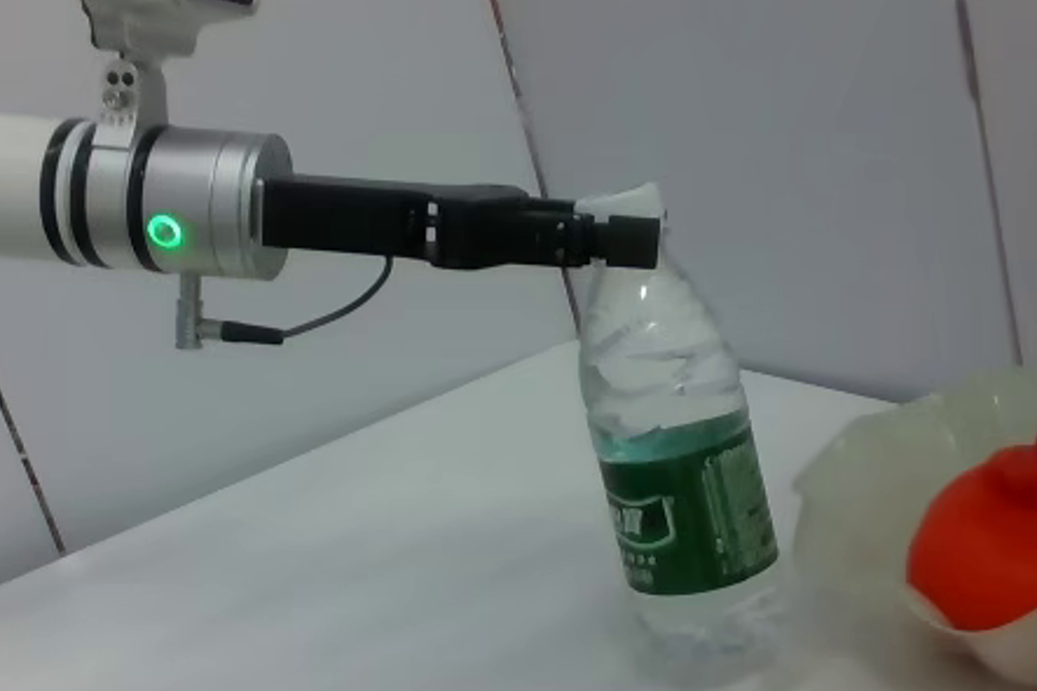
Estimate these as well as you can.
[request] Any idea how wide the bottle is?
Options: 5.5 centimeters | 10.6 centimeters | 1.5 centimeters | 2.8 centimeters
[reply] 5.5 centimeters
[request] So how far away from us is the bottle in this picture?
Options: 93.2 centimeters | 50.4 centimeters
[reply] 50.4 centimeters
